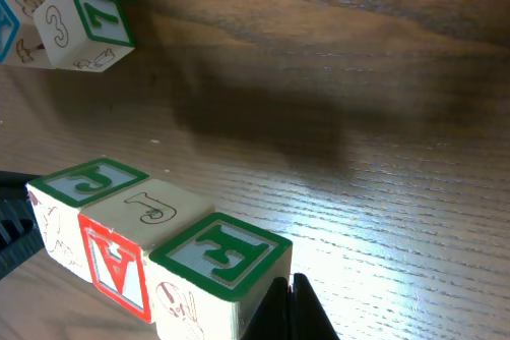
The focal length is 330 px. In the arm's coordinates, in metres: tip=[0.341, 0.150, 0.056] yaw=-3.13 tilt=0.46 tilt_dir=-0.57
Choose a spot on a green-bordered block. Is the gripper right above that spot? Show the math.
Green-bordered block: at (70, 189)
Going straight down, the gripper lands at: (335, 233)
Gap right in the image: about -0.074 m
Gap up in the image: about 0.029 m
Image right, in the arm's axes = (cos(yaw), sin(yaw)) = (cos(-3.13), sin(-3.13)) = (-1.000, -0.012)
Image up, in the arm's axes = (-sin(yaw), cos(yaw)) = (0.012, -1.000)
Move = gap right * image right + gap up * image up = -0.074 * (-1.000, -0.012) + 0.029 * (0.012, -1.000) = (0.074, -0.028) m
Target = tip + move = (0.341, 0.150) + (0.074, -0.028) = (0.415, 0.122) m
Distance to move = sqrt(0.074^2 + (-0.028)^2) = 0.079 m
Lined up (within 0.02 m)? 0.079 >= 0.02, so no
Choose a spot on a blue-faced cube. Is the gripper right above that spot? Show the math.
Blue-faced cube: at (4, 24)
Going straight down, the gripper lands at: (335, 233)
Gap right in the image: about -0.173 m
Gap up in the image: about 0.101 m
Image right, in the arm's axes = (cos(yaw), sin(yaw)) = (cos(-3.13), sin(-3.13)) = (-1.000, -0.012)
Image up, in the arm's axes = (-sin(yaw), cos(yaw)) = (0.012, -1.000)
Move = gap right * image right + gap up * image up = -0.173 * (-1.000, -0.012) + 0.101 * (0.012, -1.000) = (0.174, -0.099) m
Target = tip + move = (0.341, 0.150) + (0.174, -0.099) = (0.515, 0.051) m
Distance to move = sqrt(0.174^2 + (-0.099)^2) = 0.200 m
Lined up (within 0.02 m)? 0.200 >= 0.02, so no
